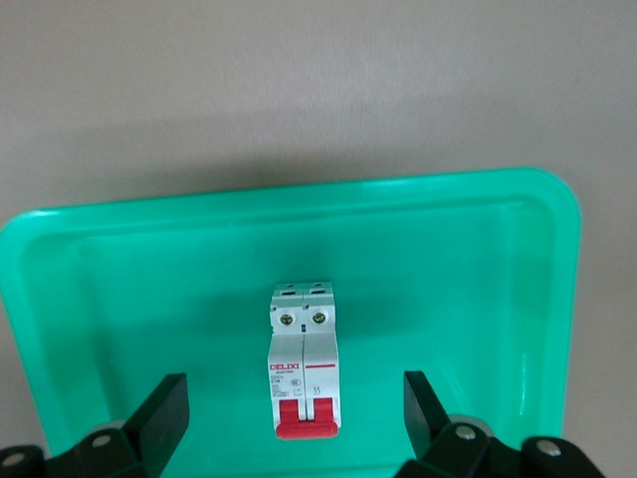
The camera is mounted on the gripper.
between the circuit breaker at (304,359) and the spot at (589,186) which is further from camera
Answer:
The spot at (589,186)
At what distance from the camera does the spot at (163,150) appear?
Answer:
22.6 centimetres
Is it the case that the spot at (558,35) is closer to the camera than the spot at (515,322)?
Answer:
Yes
Is the spot at (530,69) more distant from the camera than 40 centimetres?
Answer:
No
Please report the distance between the lens and the spot at (267,50).
Answer:
21.3 centimetres
What depth does the camera see the spot at (549,289) at?
Answer:
21.7 centimetres
